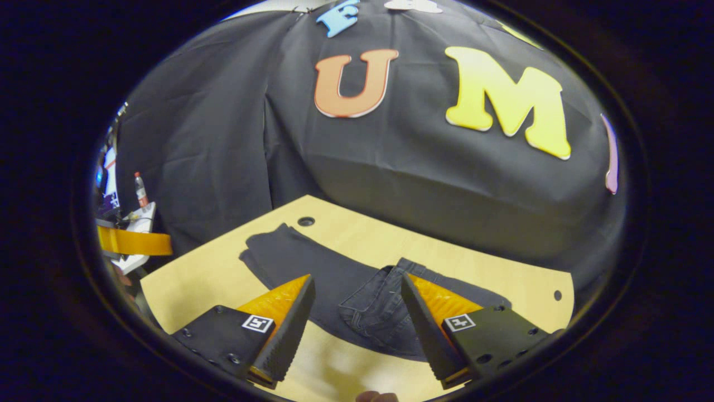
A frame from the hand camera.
- how far behind the surface at (476, 162), depth-wise, is the surface at (394, 216) (inches)?
- 7.7 in
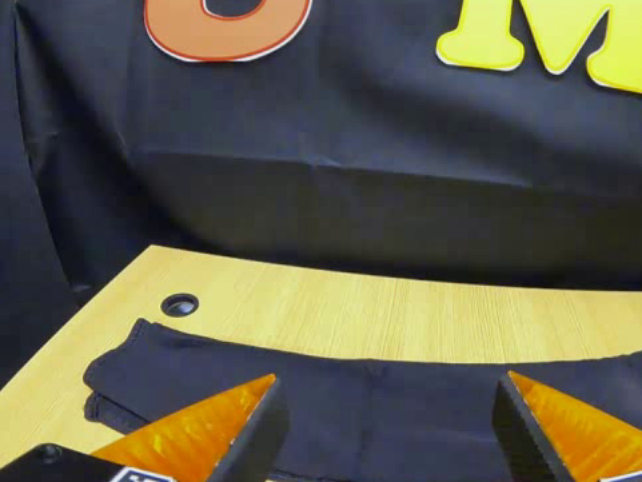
- how far behind the table located at (378, 313), depth-wise, is the surface at (240, 214) (inches)?
- 4.1 in
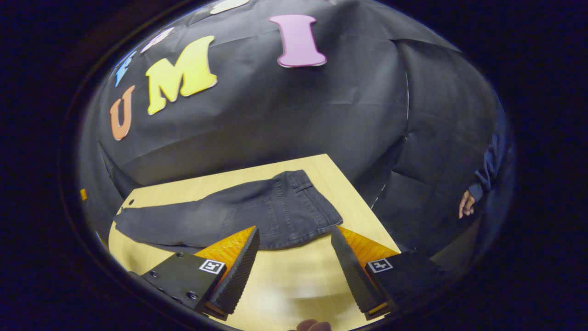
- how far behind the surface at (261, 274), depth-wise, is the surface at (404, 214) (inches)?
- 16.4 in
